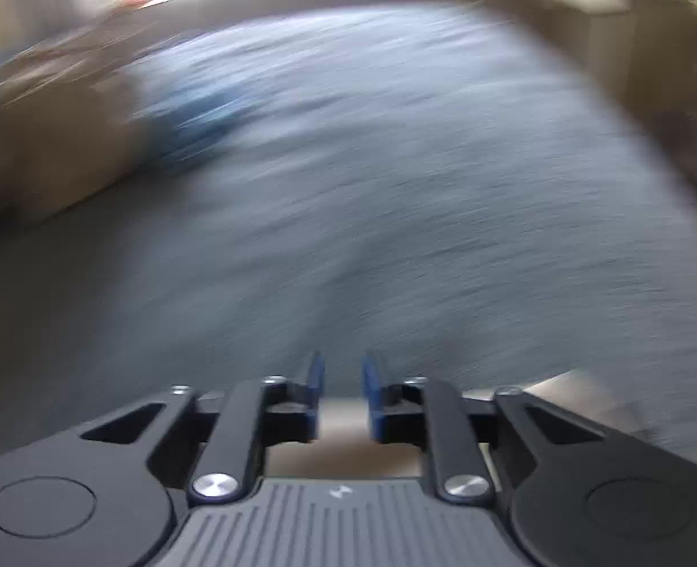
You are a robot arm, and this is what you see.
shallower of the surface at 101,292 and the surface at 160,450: The surface at 160,450
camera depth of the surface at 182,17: 173.3cm
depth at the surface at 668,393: 24.6cm
